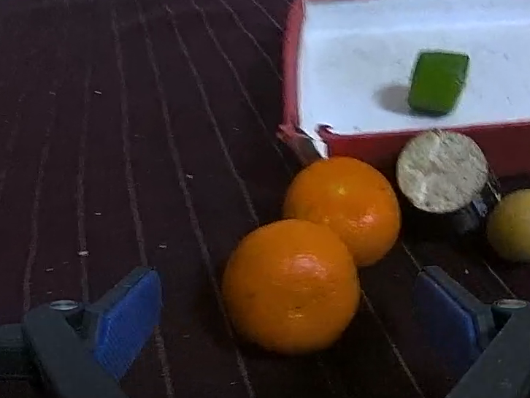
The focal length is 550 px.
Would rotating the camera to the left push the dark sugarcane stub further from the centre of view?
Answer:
yes
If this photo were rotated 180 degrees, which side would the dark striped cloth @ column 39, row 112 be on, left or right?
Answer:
right
